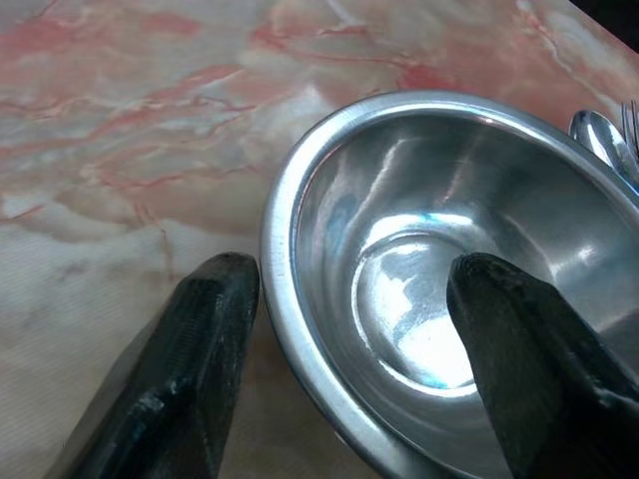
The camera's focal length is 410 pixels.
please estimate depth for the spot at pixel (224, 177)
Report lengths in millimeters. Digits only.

153

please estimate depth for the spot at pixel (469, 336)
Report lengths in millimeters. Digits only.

93

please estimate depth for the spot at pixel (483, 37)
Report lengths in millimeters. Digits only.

240

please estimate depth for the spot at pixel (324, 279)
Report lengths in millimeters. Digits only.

129

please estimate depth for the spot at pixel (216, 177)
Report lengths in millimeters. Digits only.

152

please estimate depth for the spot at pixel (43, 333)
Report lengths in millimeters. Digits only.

113

